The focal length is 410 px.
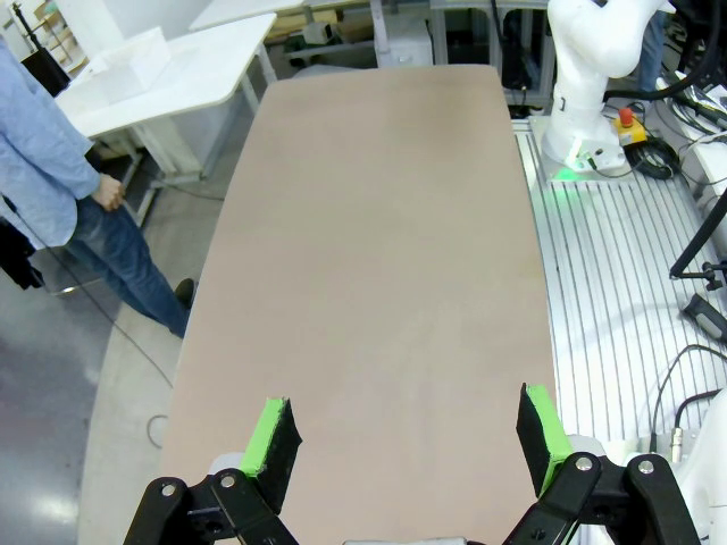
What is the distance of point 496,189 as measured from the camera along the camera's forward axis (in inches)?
28.53

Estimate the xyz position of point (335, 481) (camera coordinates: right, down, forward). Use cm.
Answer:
(-4.0, 27.7, 52.0)

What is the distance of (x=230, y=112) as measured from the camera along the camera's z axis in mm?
2400

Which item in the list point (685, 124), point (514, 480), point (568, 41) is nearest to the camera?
point (514, 480)

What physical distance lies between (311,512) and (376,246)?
0.435 metres

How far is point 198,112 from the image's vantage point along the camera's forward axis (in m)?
2.095

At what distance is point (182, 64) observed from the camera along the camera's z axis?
124.6 centimetres

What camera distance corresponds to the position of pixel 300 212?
2.518ft

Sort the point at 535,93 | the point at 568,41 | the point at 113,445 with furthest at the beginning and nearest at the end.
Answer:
the point at 535,93 → the point at 113,445 → the point at 568,41

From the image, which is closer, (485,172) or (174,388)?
(174,388)

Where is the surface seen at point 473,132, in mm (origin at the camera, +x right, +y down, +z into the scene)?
(228, -311, 810)

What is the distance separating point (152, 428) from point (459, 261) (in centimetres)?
154.3

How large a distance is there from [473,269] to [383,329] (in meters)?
0.175

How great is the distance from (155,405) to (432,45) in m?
2.096

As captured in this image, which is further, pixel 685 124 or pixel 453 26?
pixel 453 26

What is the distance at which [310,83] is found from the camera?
3.258 ft

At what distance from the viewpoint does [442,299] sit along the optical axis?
25.01 inches

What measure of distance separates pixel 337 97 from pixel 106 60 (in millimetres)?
1031

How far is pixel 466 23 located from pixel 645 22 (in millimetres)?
1667

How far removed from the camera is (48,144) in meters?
0.751

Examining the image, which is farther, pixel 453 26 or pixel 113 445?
pixel 453 26

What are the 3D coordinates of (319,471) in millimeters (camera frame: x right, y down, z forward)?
(-62, 267, 531)

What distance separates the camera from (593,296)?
28.91 inches
